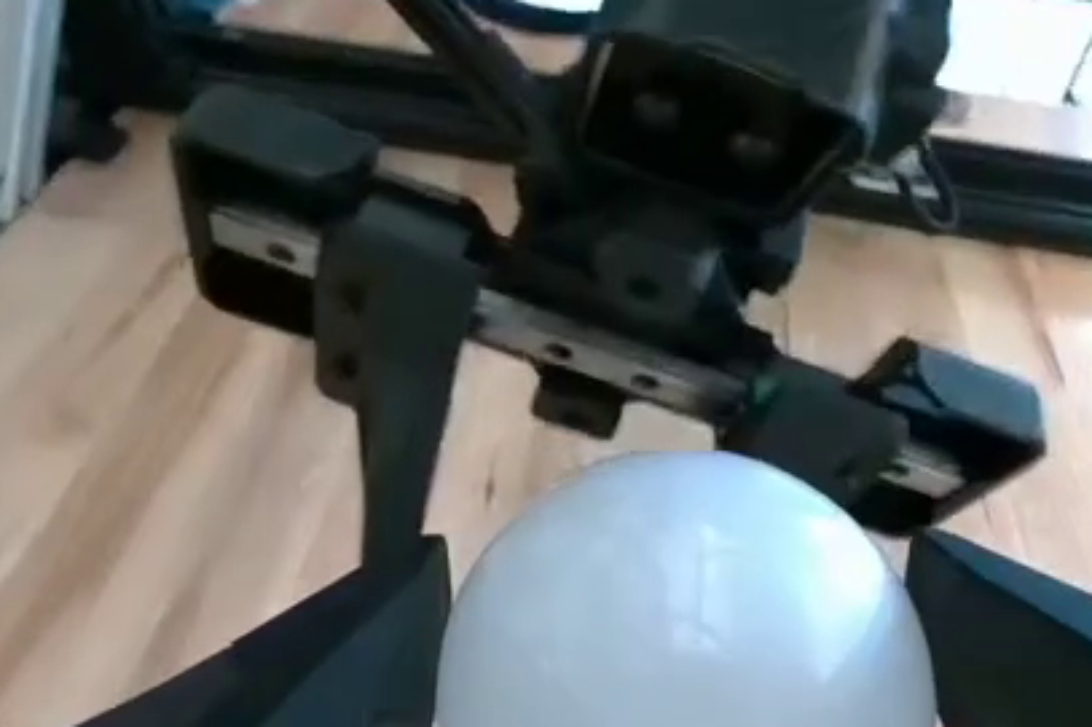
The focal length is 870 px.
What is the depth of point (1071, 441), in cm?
37.6
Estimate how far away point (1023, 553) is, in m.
0.331
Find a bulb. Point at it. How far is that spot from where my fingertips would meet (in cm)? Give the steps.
Where the fingertips would meet: at (688, 567), depth ≈ 10.9 cm
Bulb: at (685, 674), depth ≈ 8.8 cm
Ahead = object depth - fingertip depth = 8.8 - 10.9 = -2.1 cm
Right of the fingertips ≈ -0.2 cm
Down from the fingertips ≈ 0.7 cm
Distance = √(ahead² + right² + down²) = √((-2.1)² + (-0.2)² + 0.7²) = 2.2 cm
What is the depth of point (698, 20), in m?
0.137
